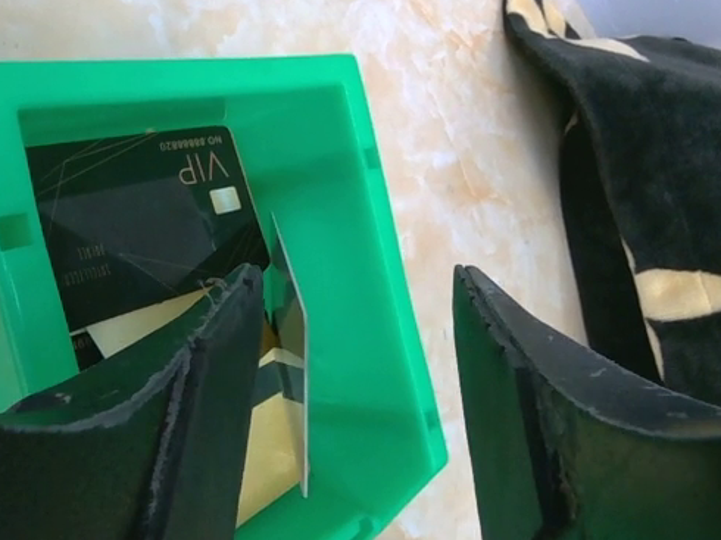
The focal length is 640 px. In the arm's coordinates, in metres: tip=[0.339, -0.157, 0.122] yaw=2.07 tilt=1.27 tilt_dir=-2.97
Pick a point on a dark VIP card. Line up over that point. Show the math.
Dark VIP card: at (149, 219)
Where the gripper would land: (129, 308)
Gap right in the picture ≈ -0.013 m, after correcting for the viewing angle (in raw pixels, the point is right of the landing spot)
Gap up in the picture ≈ 0.025 m
Picture right, in the arm's axes = (cos(yaw), sin(yaw)) = (cos(2.07), sin(2.07)) = (-0.479, 0.878)
Picture up, in the arm's axes = (-sin(yaw), cos(yaw)) = (-0.878, -0.479)
Move = gap right · picture right + gap up · picture up = -0.013 · (-0.479, 0.878) + 0.025 · (-0.878, -0.479) = (-0.016, -0.023) m
Target = tip + move = (0.339, -0.157) + (-0.016, -0.023) = (0.323, -0.180) m
Distance to move = √((-0.016)² + (-0.023)²) = 0.028 m
Lined up already (within 0.02 m)? 0.028 ≥ 0.02, so no
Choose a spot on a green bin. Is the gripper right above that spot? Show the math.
Green bin: at (361, 287)
Where the gripper would land: (129, 308)
Gap right in the picture ≈ 0.048 m
Gap up in the picture ≈ 0.006 m
Picture right, in the arm's axes = (cos(yaw), sin(yaw)) = (cos(2.07), sin(2.07)) = (-0.479, 0.878)
Picture up, in the arm's axes = (-sin(yaw), cos(yaw)) = (-0.878, -0.479)
Move = gap right · picture right + gap up · picture up = 0.048 · (-0.479, 0.878) + 0.006 · (-0.878, -0.479) = (-0.028, 0.039) m
Target = tip + move = (0.339, -0.157) + (-0.028, 0.039) = (0.311, -0.118) m
Distance to move = √((-0.028)² + 0.039²) = 0.048 m
Lined up (within 0.02 m)? 0.048 ≥ 0.02, so no
